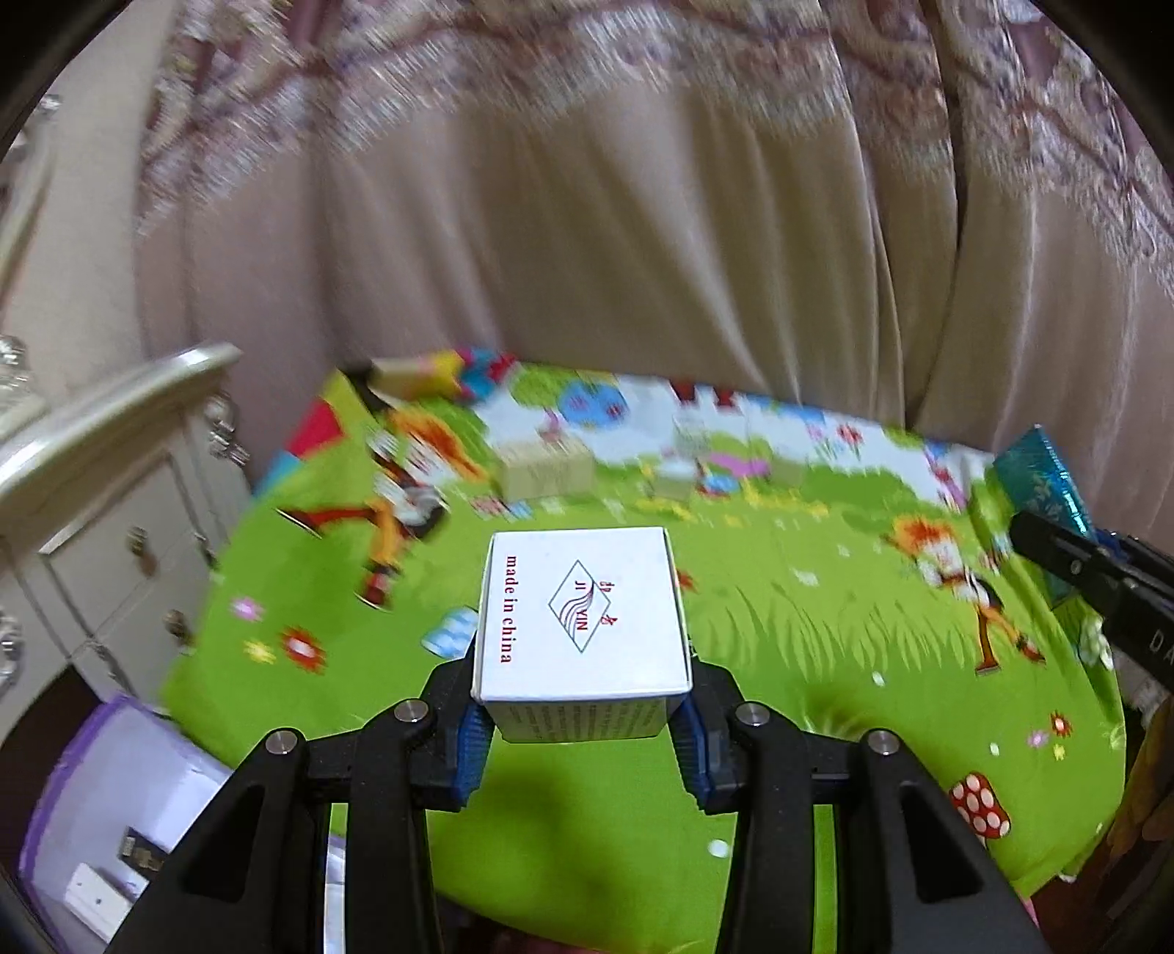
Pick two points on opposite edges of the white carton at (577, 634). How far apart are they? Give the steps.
Real size ≈ 4.2 cm
Opposite edges: (476, 638), (685, 631)
Apparent size = √((685 − 476)² + (638 − 631)²) = 209 px
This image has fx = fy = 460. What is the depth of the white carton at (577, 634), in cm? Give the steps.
Depth = focal length × real size / apparent size = 460 × 4.2 / 209 = 9.2 cm
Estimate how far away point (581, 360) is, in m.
0.67
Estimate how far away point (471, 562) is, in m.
0.38
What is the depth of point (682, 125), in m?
0.41
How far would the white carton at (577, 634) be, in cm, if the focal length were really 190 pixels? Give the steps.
Depth = focal length × real size / apparent size = 190 × 4.2 / 209 = 3.8 cm
